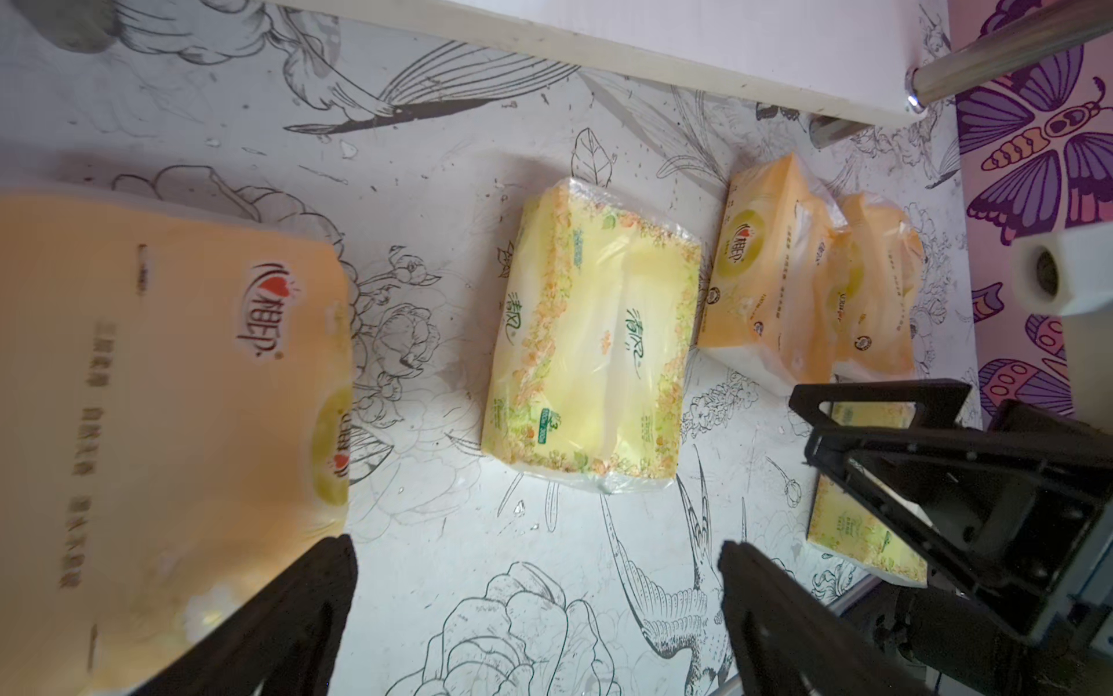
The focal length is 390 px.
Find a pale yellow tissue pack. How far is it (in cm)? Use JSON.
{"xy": [585, 395], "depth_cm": 18.1}
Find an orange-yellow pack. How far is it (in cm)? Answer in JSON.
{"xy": [771, 312], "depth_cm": 24.6}
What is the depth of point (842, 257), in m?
0.284
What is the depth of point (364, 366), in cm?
17.3
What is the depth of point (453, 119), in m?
0.194
